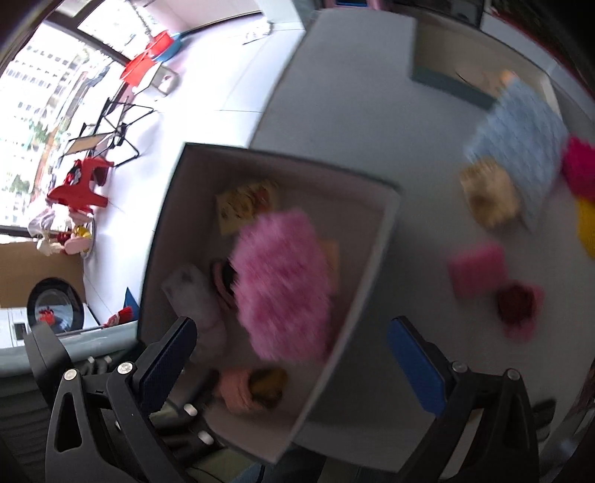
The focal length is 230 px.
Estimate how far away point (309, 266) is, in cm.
17.5
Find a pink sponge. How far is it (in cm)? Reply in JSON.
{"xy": [478, 267], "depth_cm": 17.5}
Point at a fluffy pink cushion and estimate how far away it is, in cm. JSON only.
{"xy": [283, 282], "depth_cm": 17.5}
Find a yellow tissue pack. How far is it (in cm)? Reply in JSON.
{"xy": [247, 204], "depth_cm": 25.4}
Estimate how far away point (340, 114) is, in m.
0.246
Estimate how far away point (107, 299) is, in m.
1.315
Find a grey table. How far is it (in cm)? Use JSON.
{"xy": [372, 111], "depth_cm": 23.3}
